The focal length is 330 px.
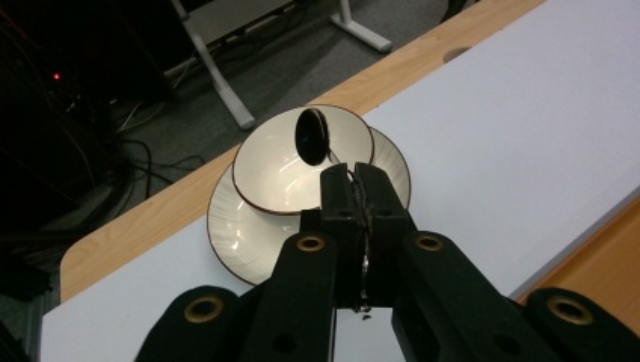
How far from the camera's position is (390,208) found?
8.4cm

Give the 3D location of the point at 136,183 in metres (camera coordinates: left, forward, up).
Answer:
(0.780, 1.386, -0.008)

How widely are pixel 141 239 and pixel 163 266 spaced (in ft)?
0.25

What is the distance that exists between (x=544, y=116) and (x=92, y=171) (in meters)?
1.38

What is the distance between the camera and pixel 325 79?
1.51m

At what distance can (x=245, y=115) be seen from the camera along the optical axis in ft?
4.70

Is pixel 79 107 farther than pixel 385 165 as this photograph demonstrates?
Yes

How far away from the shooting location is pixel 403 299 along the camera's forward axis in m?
0.08

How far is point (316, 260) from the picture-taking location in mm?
69

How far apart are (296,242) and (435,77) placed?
36.5cm

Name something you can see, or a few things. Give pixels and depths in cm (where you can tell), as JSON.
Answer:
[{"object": "saucer", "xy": [233, 234], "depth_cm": 29.0}, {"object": "white bowl", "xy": [280, 169], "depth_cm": 29.8}, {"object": "dark spoon", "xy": [310, 136]}]

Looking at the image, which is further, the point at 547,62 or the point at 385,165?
the point at 547,62

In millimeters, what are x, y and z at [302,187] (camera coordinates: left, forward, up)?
(16, 302, -6)

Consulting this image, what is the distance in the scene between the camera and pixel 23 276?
3.521 ft

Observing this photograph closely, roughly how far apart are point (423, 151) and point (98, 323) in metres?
0.34

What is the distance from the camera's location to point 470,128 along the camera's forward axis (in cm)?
32.4

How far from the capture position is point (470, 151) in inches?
12.12

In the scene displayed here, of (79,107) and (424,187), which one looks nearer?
(424,187)
